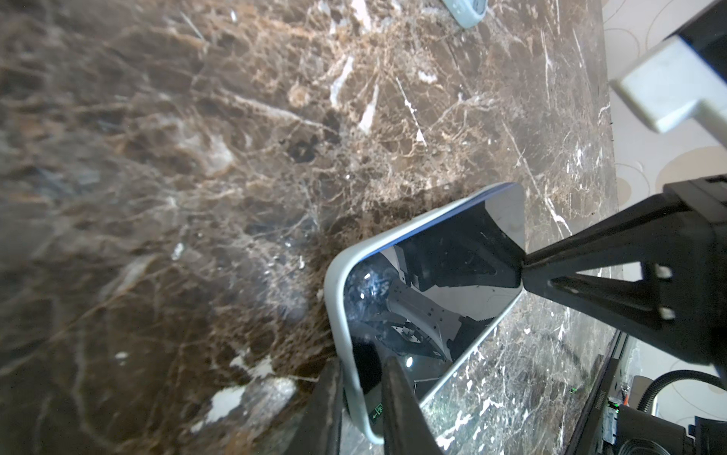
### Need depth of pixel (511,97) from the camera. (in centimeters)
around 20.1 centimeters

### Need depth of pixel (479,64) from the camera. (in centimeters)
around 17.2 centimeters

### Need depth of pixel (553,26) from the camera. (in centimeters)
around 26.8 centimeters

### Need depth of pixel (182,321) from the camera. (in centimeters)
around 7.0 centimeters

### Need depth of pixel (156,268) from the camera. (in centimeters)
around 6.7 centimeters

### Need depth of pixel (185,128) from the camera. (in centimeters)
around 7.2 centimeters

